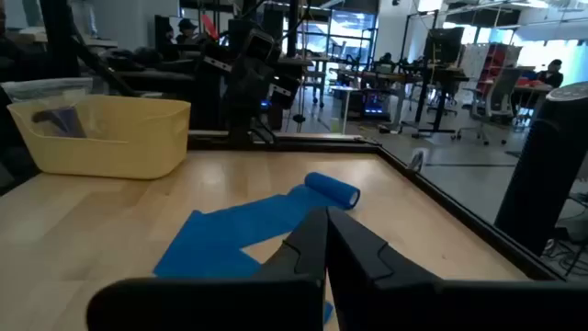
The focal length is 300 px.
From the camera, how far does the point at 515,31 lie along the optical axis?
15.181 ft

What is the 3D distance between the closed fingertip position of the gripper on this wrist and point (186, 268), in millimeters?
281

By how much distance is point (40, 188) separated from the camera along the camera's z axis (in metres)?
0.48

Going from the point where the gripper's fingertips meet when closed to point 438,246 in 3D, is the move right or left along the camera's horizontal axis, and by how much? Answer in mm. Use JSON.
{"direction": "right", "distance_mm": 190}

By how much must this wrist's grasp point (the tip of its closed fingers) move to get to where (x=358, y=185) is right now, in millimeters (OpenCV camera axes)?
(113, 18, 484)

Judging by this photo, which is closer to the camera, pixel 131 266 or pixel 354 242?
pixel 354 242

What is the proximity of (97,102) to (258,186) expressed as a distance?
404 mm

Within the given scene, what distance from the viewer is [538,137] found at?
813mm

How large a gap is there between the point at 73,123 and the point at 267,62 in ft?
1.34

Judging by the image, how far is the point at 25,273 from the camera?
1.023 ft

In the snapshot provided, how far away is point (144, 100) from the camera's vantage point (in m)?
0.64

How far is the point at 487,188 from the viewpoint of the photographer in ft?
8.79

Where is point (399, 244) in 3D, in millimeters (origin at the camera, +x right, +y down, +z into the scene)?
(143, 108, 415)

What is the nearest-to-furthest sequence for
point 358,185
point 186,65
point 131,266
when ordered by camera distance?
point 131,266 < point 358,185 < point 186,65

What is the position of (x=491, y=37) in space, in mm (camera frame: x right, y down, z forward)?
(3123, -2074, 4717)

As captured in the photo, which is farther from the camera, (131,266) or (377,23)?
(377,23)

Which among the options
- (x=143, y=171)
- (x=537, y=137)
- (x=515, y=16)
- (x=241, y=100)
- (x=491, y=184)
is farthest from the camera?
(x=515, y=16)

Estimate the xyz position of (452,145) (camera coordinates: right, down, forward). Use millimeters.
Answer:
(2089, -283, 3980)

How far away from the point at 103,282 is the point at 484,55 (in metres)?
5.07

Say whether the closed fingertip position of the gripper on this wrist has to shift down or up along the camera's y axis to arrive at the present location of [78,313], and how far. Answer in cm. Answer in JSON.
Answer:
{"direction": "down", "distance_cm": 11.7}

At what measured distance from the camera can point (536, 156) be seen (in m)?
0.82

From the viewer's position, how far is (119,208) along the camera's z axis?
444 mm

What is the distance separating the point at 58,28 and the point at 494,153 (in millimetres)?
4418

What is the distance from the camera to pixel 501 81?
395.4 cm

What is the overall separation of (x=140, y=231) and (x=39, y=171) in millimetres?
310

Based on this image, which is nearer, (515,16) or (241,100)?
(241,100)

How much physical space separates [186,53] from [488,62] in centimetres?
445.5
